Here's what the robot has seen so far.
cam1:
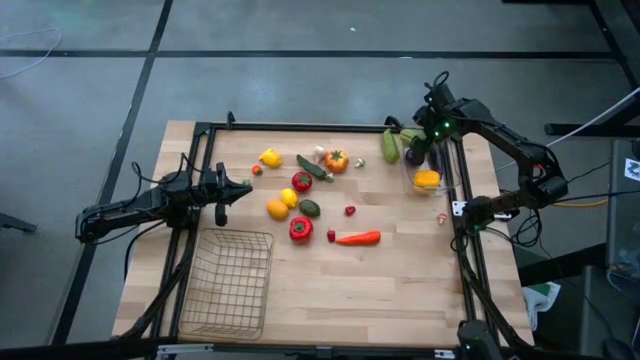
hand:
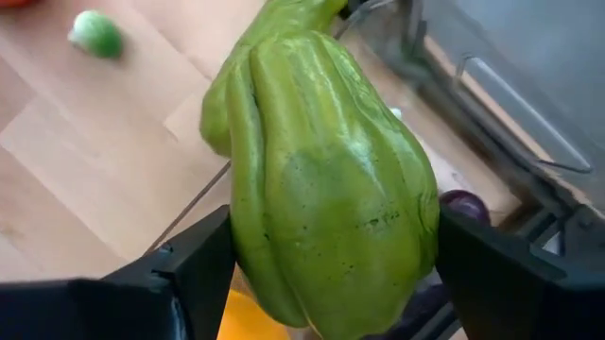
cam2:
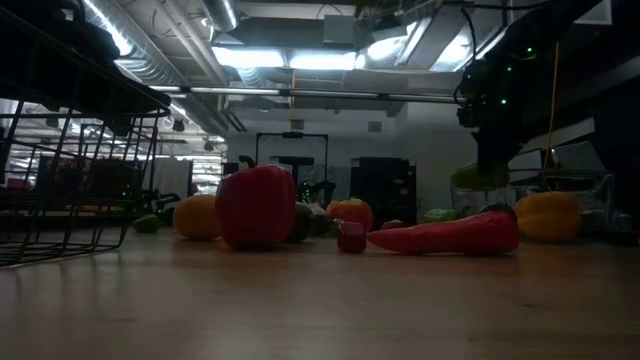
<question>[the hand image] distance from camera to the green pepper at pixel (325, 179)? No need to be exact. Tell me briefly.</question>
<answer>0.09m from the camera.</answer>
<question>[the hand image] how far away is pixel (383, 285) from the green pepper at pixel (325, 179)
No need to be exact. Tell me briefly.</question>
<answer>Roughly 0.03m in a straight line.</answer>
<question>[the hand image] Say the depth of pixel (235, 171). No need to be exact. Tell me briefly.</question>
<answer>Depth: 0.10m.</answer>
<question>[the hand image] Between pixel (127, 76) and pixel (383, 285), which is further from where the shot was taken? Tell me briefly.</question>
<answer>Pixel (127, 76) is further.</answer>
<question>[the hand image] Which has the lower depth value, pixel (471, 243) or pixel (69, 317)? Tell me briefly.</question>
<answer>Pixel (69, 317) is the nearer one.</answer>
